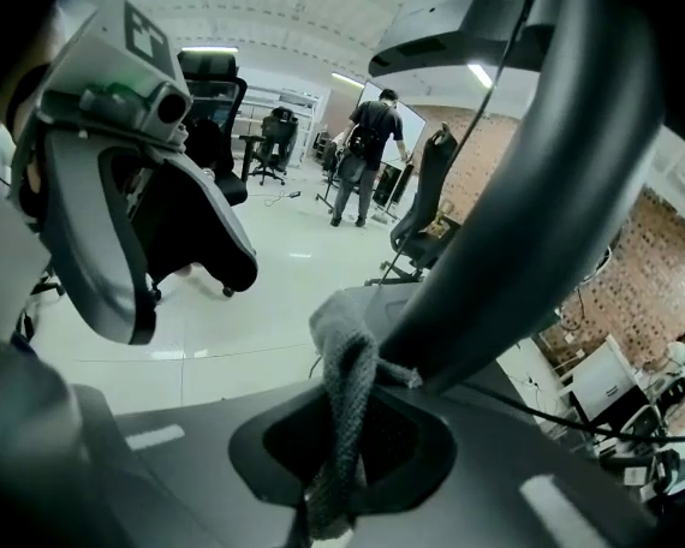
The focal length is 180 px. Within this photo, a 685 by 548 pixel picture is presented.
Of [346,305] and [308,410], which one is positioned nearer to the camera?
[308,410]

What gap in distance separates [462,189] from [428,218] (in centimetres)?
221.2

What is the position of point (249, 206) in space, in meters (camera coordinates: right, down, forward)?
(-1.042, -0.769, 1.874)

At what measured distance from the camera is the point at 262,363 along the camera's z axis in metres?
0.685

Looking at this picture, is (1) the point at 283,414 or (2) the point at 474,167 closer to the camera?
(1) the point at 283,414

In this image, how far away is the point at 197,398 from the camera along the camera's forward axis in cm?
47.9

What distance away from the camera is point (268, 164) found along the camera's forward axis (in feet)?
8.208

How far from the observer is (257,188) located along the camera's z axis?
2412mm

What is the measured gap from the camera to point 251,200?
202.7 centimetres

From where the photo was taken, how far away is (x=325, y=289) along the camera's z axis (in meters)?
1.199

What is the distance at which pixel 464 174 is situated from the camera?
2477 millimetres

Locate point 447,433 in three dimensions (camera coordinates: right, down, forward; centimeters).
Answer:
(3.2, 4.9, 3.9)

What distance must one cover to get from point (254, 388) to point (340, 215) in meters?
1.907

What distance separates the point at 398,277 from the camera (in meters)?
1.513

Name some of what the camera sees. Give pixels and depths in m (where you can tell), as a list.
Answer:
- grey cloth (346, 340): 0.085 m
- pole (529, 220)

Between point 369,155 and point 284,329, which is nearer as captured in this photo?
point 284,329

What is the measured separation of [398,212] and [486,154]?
1.777 m

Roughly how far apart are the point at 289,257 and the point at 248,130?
4.255m
